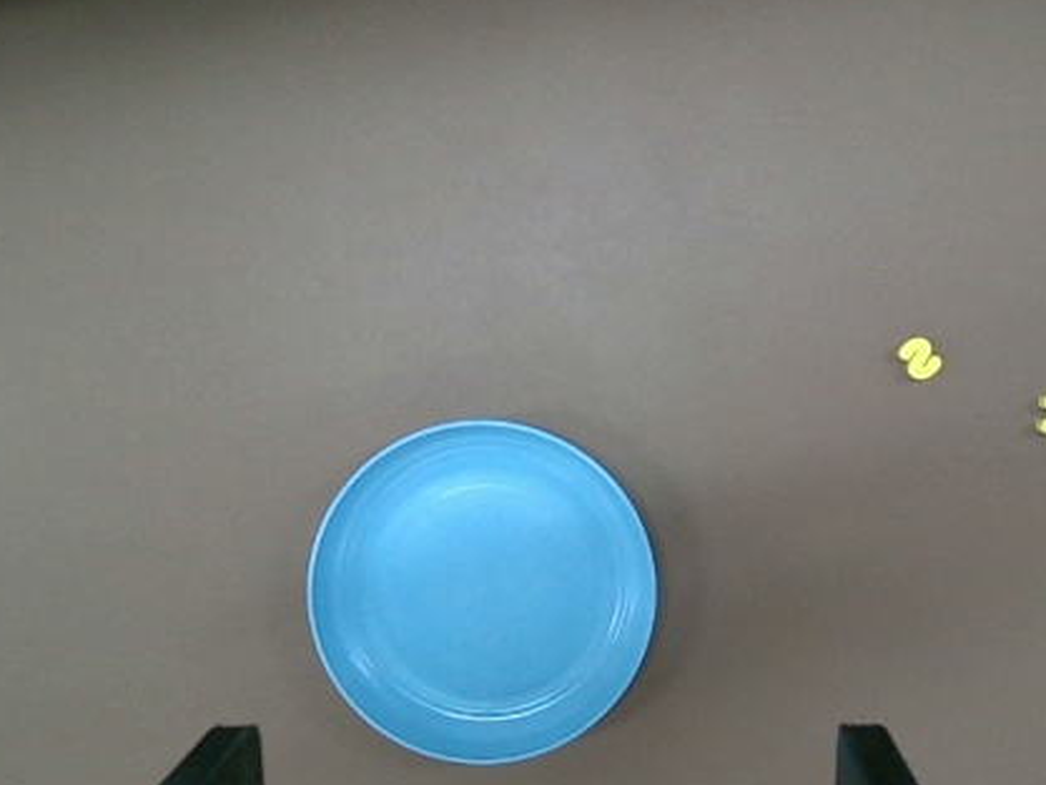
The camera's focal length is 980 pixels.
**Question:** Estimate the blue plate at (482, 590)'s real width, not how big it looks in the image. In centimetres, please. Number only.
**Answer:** 19.8

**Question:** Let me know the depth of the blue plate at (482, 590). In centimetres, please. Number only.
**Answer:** 56.8

